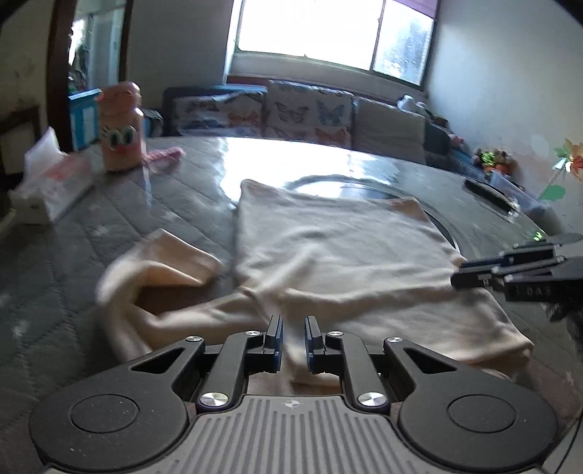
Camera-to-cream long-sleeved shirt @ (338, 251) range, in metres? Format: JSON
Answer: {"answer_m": 0.291}
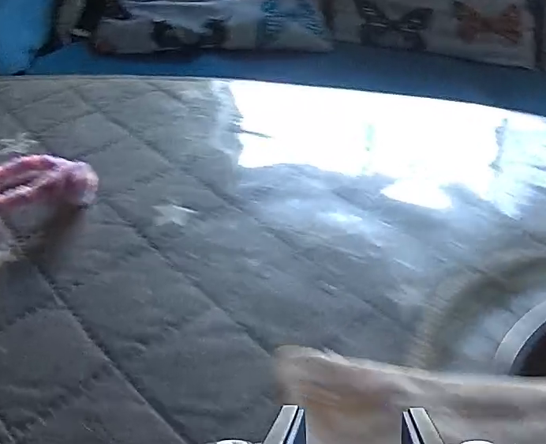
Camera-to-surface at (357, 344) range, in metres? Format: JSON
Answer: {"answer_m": 0.258}
